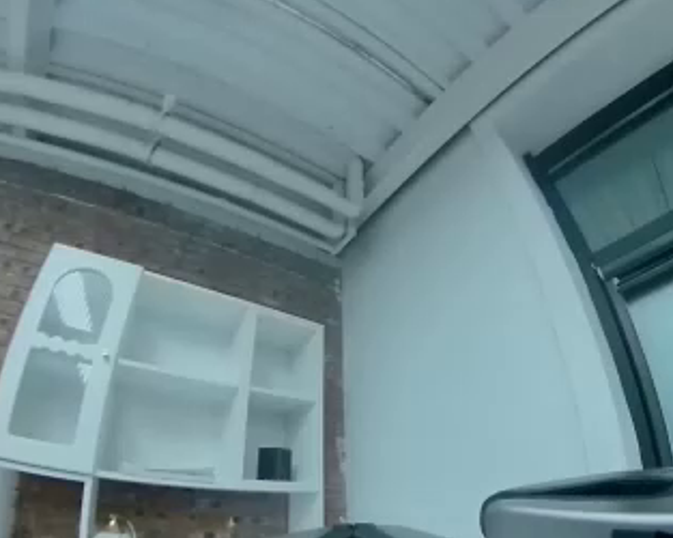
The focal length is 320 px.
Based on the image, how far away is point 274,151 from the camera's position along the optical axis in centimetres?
184.4

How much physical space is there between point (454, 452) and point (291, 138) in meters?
1.699

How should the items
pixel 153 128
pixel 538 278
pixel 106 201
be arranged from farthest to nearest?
pixel 106 201, pixel 153 128, pixel 538 278

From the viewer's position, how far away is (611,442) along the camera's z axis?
1.804ft

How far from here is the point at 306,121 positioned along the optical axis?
5.704 feet

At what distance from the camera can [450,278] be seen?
127.2 centimetres

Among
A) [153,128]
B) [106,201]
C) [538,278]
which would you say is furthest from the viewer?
[106,201]

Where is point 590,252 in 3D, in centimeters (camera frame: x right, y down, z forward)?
(95.5, -11.5, 108.7)

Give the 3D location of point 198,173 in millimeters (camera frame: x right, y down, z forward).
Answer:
(-609, -450, 1464)

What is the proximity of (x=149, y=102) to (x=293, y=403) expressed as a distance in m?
1.649

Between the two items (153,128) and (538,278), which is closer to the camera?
(538,278)

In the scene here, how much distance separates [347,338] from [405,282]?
0.464m

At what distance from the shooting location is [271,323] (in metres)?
1.252

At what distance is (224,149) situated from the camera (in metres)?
1.396

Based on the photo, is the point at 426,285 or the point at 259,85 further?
the point at 259,85

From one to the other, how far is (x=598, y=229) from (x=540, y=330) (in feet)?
2.025

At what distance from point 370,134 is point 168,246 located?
1175 millimetres

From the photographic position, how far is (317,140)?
5.980ft

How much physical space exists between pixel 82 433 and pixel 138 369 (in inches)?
9.71

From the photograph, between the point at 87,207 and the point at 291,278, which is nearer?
the point at 87,207

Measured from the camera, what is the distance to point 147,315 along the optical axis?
46.33 inches

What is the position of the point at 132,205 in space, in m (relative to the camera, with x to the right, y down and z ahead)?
(-0.988, -0.354, 1.520)

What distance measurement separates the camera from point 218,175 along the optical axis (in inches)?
58.96
